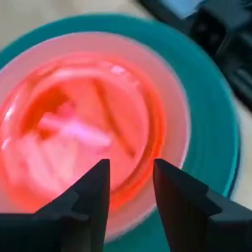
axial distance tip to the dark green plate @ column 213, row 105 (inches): 3
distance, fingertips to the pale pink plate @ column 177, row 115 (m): 0.09
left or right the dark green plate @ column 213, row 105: right
